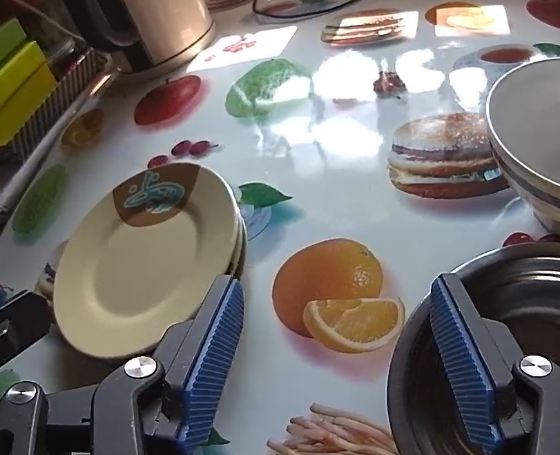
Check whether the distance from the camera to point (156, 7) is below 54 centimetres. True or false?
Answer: true
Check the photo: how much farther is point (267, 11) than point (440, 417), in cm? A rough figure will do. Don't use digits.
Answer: thirty-four centimetres
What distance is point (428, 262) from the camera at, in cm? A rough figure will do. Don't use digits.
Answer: twenty-three centimetres
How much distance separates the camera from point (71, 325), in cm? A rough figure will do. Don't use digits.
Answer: twenty-five centimetres
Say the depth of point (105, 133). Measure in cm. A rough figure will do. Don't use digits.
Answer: forty-three centimetres
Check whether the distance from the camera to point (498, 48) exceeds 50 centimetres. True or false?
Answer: false
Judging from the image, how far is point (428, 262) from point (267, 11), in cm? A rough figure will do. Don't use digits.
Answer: forty-three centimetres
